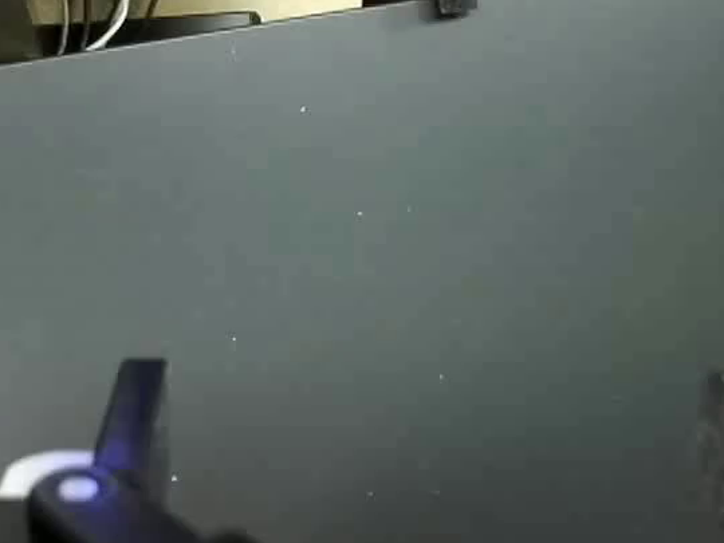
Prompt: What's the depth to the point at [628, 337]?
(a) 12.7 inches (b) 21.2 inches
Response: (b) 21.2 inches

Prompt: Looking at this photo, would you say the point at [593, 93] is nearer to the camera than the point at [38, 377]?
(a) No (b) Yes
Response: (a) No

Prompt: depth from camera for the point at [465, 220]
(a) 20.1 inches (b) 43.8 inches (c) 95.7 inches (d) 9.2 inches
Response: (a) 20.1 inches

Prompt: Estimate how far from the lens the point at [628, 201] is.
(a) 14.5 inches (b) 21.0 inches (c) 6.9 inches (d) 10.0 inches
Response: (b) 21.0 inches

Prompt: Work out how far the point at [487, 93] is from the camera's viewpoint.
(a) 5.0 inches (b) 20.0 inches (c) 10.0 inches
Response: (b) 20.0 inches

Prompt: How far away does the point at [453, 174] sit from the point where this was shot?
(a) 19.9 inches (b) 43.6 inches (c) 95.3 inches
Response: (a) 19.9 inches

Prompt: How long would a straight line from the point at [628, 337] to the point at [593, 93] be?
(a) 2.1 inches (b) 5.1 inches (c) 7.9 inches (d) 3.3 inches
Response: (b) 5.1 inches

